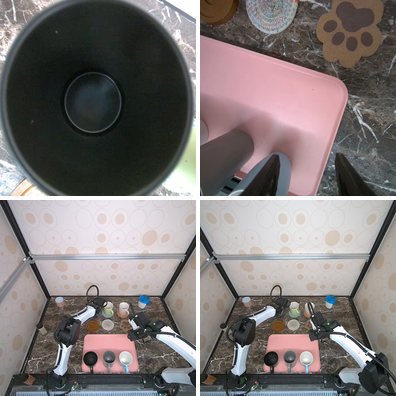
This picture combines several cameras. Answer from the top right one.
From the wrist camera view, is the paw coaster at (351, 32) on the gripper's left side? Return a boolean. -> False
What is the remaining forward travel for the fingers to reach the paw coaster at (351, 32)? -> 6.6 in or so.
